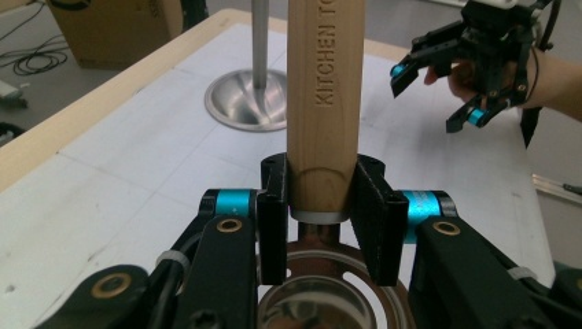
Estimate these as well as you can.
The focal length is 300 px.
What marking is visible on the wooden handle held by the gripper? The handle bears engraved capital lettering, of which "KITCHEN TO" is visible.
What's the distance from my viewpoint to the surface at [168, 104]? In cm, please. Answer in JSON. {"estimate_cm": 39.7}
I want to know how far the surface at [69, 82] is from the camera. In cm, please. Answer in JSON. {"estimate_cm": 155.0}
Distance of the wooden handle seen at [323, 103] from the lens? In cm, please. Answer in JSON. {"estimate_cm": 8.3}
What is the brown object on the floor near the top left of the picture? A cardboard box
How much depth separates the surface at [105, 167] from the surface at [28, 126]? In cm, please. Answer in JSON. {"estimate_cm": 98.9}
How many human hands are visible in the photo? One human hand is visible.
